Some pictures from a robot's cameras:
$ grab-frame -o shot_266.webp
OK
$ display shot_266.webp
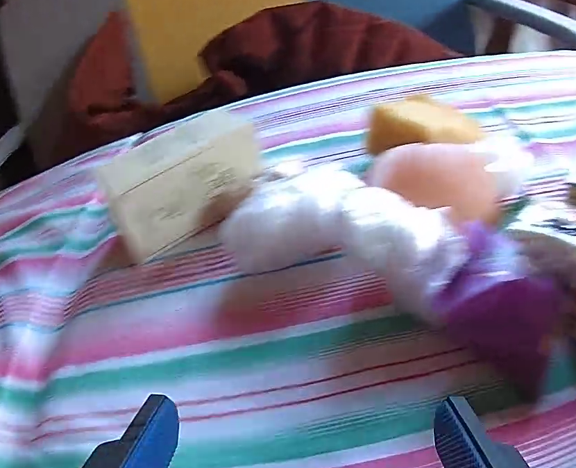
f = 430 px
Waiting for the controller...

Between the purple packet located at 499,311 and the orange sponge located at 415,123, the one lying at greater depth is the orange sponge.
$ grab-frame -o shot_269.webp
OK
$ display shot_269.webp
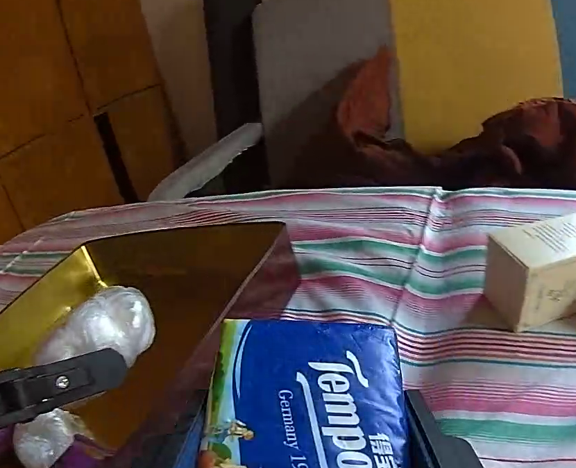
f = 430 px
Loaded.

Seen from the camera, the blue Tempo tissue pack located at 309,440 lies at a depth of 9 centimeters.
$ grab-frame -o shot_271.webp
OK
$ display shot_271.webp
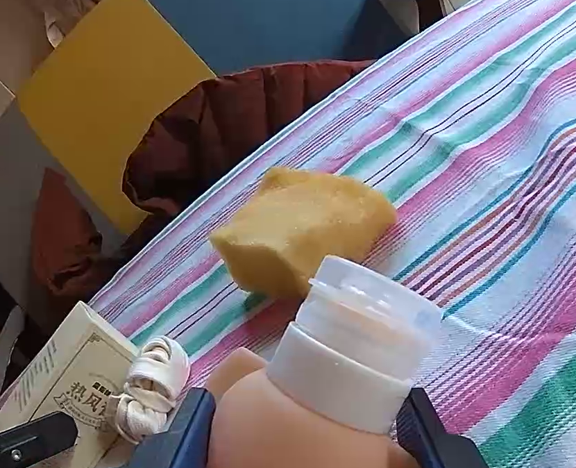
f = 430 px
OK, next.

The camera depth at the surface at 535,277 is 12 centimeters.
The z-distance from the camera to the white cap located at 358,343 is 9 centimeters.
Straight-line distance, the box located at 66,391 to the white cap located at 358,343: 16 centimeters.
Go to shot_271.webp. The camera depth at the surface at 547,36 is 22 centimeters.
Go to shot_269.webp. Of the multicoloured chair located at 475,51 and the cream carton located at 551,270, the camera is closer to the cream carton.
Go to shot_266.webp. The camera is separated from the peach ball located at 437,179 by 19 centimeters.
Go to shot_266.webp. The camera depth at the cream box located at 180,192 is 24 centimeters.
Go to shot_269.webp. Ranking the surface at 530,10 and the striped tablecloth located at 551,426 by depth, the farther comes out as the surface at 530,10.
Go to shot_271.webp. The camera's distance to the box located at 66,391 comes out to 18 centimeters.
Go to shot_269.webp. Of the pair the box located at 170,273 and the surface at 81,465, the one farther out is the box located at 170,273.
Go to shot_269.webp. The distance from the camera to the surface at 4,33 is 84 centimeters.
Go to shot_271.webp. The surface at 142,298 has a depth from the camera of 30 centimeters.
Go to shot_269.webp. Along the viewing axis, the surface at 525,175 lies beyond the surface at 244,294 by 29 centimeters.
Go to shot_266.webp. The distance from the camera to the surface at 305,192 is 19 centimeters.
